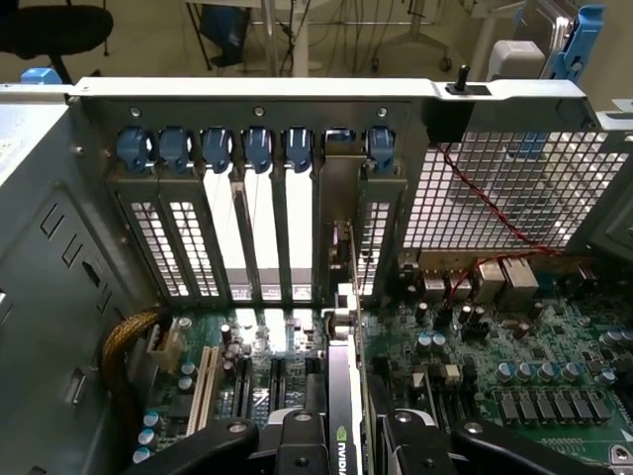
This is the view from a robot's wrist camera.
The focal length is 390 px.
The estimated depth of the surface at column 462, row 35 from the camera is 2.66 m.
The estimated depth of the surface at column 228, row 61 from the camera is 2.57 m.
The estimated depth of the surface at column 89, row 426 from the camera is 0.18 m.
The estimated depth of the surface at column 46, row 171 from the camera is 0.15 m.
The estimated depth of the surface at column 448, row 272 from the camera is 0.27 m.
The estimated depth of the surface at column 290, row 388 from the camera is 0.23 m.
